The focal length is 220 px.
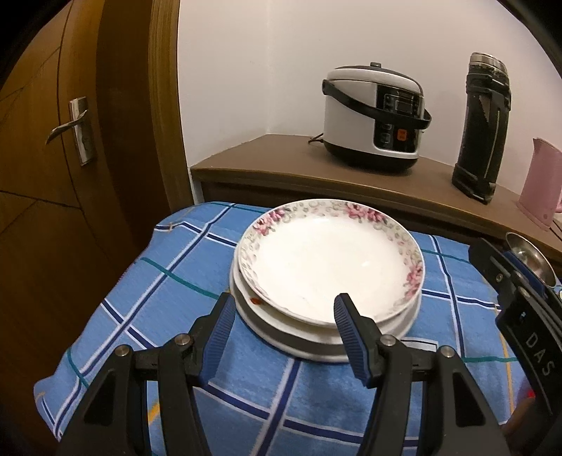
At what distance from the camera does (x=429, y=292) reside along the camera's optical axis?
0.194 meters

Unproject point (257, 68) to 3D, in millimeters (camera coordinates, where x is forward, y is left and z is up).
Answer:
(491, 78, 517)

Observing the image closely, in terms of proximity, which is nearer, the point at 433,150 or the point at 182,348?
the point at 182,348

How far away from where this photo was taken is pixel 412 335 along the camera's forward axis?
6.19 inches

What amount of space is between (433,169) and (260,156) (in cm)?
44.1

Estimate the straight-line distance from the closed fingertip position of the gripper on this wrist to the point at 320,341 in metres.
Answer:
0.041

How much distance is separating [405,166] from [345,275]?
28.8 centimetres

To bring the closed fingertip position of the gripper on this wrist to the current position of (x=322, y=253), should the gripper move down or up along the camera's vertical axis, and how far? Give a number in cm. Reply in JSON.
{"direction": "up", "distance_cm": 2.1}

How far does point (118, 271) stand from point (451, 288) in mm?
685

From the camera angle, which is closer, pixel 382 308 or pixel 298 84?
pixel 382 308

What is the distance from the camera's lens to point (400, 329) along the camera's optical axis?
6.03 inches

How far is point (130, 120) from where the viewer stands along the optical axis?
26.9cm

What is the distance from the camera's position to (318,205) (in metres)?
0.261

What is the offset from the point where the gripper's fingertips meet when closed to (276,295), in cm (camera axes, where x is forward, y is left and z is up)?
(4.9, 0.6, -1.2)

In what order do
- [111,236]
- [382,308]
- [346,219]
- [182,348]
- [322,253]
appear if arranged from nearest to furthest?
[182,348]
[382,308]
[322,253]
[346,219]
[111,236]

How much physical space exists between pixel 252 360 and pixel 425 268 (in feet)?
0.728

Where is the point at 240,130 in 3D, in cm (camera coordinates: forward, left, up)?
(52.8, 11.6, 30.3)

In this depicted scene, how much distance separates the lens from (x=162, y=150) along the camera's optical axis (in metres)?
0.299

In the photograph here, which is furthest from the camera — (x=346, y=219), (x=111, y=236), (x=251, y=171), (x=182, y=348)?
(x=111, y=236)

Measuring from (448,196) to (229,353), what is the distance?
412mm

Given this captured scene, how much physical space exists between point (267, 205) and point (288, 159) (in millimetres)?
109

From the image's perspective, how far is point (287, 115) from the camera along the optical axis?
0.637m

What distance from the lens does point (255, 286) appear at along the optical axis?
0.162 m

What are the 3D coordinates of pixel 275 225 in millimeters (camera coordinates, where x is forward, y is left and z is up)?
(243, 9, 18)

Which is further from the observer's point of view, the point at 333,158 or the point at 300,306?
the point at 333,158

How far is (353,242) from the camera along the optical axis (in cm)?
23.6

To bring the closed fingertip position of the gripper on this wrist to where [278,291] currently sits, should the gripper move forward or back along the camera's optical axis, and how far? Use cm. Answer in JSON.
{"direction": "forward", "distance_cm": 5.6}
